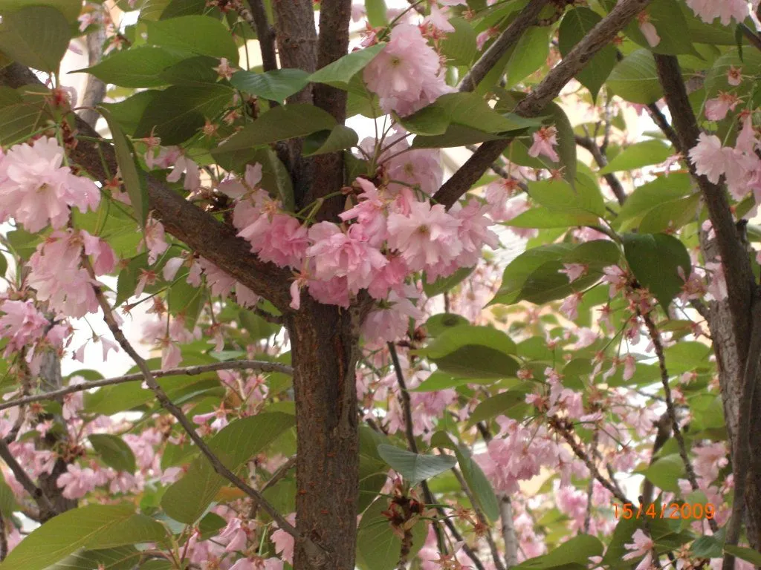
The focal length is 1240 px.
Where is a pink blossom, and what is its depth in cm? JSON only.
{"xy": [406, 72], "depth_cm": 69.7}
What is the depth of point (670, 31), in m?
0.823
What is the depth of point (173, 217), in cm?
73.8
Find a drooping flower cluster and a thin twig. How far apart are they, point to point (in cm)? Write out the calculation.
Drooping flower cluster: pixel (365, 246), depth: about 69.4 cm
Thin twig: pixel (183, 417), depth: about 67.7 cm
Difference across the image: about 13.7 cm
Depth difference = 69.4 - 67.7 = 1.7 cm
Straight-line distance = sqrt(difference across the image^2 + depth difference^2) = sqrt(13.7^2 + 1.7^2) = 13.8 cm
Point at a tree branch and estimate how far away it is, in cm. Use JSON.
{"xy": [714, 204], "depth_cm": 90.6}
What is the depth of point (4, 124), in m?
0.712
